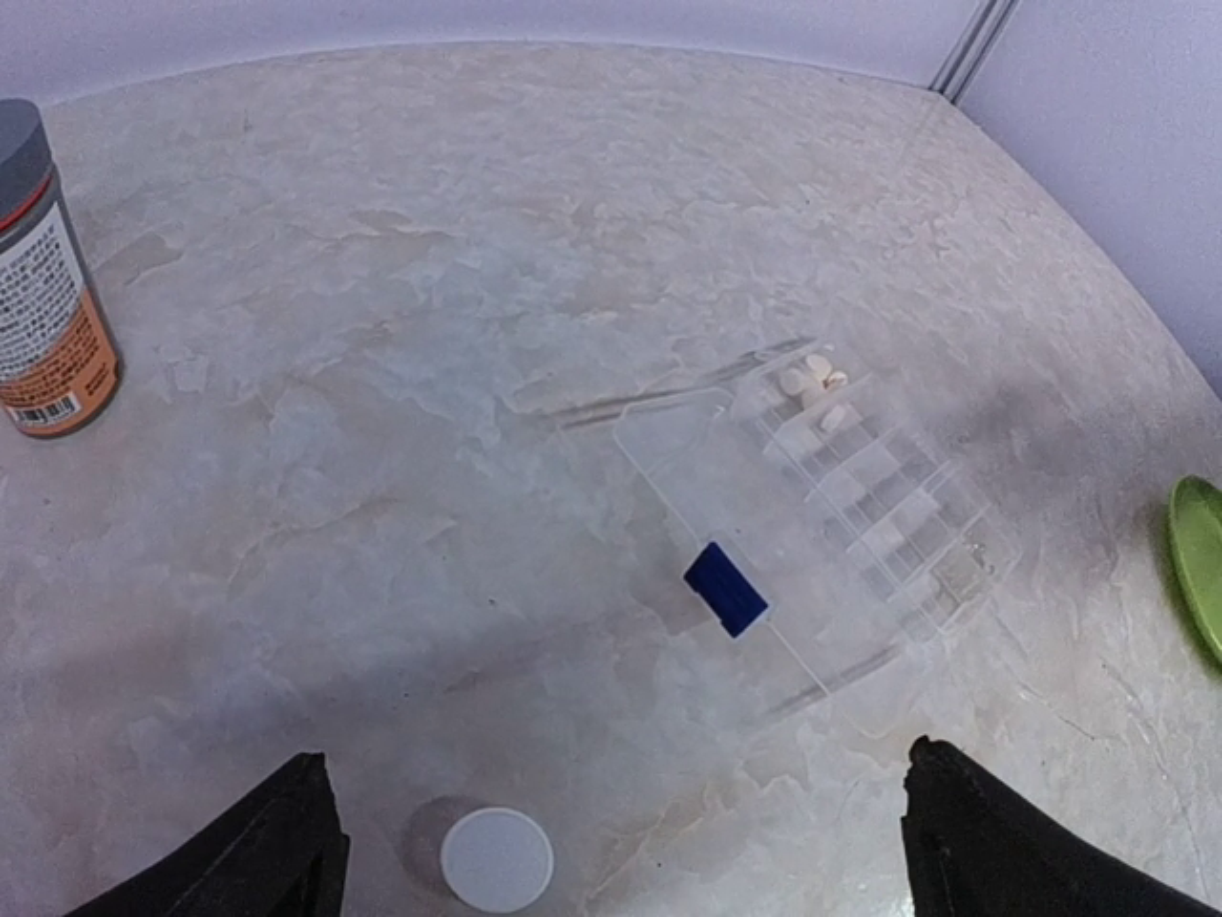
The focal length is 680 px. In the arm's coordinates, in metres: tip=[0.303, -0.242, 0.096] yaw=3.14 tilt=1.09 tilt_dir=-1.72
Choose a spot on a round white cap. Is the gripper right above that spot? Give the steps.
Round white cap: at (499, 860)
Spot straight below the gripper: (539, 829)
Offset right in the picture ≈ -0.010 m
Offset up in the picture ≈ -0.009 m
Picture right, in the arm's axes = (cos(yaw), sin(yaw)) = (cos(3.14), sin(3.14)) = (-1.000, 0.002)
Picture up, in the arm's axes = (-sin(yaw), cos(yaw)) = (-0.002, -1.000)
Move = offset right × picture right + offset up × picture up = -0.010 × (-1.000, 0.002) + (-0.009) × (-0.002, -1.000) = (0.010, 0.009) m
Target = tip + move = (0.303, -0.242) + (0.010, 0.009) = (0.313, -0.233) m
Length of the move = √(0.010² + 0.009²) = 0.013 m
Lined up (within 0.02 m)? 0.013 < 0.02, so yes
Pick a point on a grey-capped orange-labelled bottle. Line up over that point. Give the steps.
Grey-capped orange-labelled bottle: at (62, 363)
Spot straight below the gripper: (539, 829)
Offset right in the picture ≈ -0.167 m
Offset up in the picture ≈ 0.109 m
Picture right, in the arm's axes = (cos(yaw), sin(yaw)) = (cos(3.14), sin(3.14)) = (-1.000, 0.002)
Picture up, in the arm's axes = (-sin(yaw), cos(yaw)) = (-0.002, -1.000)
Move = offset right × picture right + offset up × picture up = -0.167 × (-1.000, 0.002) + 0.109 × (-0.002, -1.000) = (0.167, -0.109) m
Target = tip + move = (0.303, -0.242) + (0.167, -0.109) = (0.470, -0.351) m
Length of the move = √(0.167² + (-0.109)²) = 0.199 m
Lined up before the move (within 0.02 m)? 0.199 ≥ 0.02, so no
